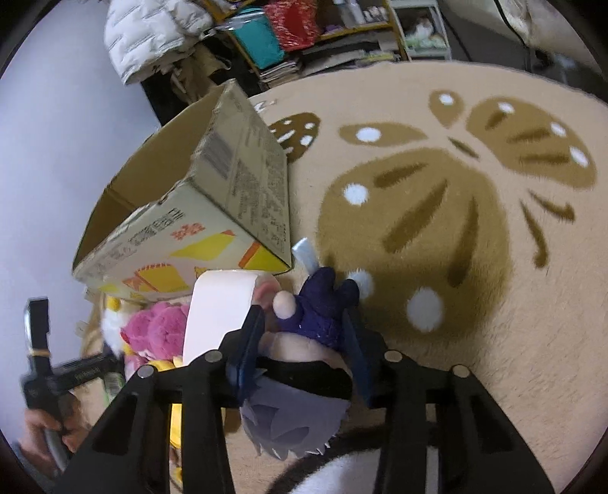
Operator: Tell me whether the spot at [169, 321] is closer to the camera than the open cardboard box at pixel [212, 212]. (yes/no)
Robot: no
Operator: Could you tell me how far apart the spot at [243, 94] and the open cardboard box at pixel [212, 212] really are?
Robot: 5 inches
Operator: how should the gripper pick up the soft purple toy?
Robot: close the fingers gently around its soft body and lift it slowly so it doesn't slip.
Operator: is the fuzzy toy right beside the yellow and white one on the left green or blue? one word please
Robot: pink
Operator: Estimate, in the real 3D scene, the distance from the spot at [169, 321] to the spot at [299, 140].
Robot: 9 inches
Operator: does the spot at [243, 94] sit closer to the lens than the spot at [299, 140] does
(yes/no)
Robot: yes
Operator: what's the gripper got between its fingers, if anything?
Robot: it's around a plush toy with a dark purple top and a pale lavender part.
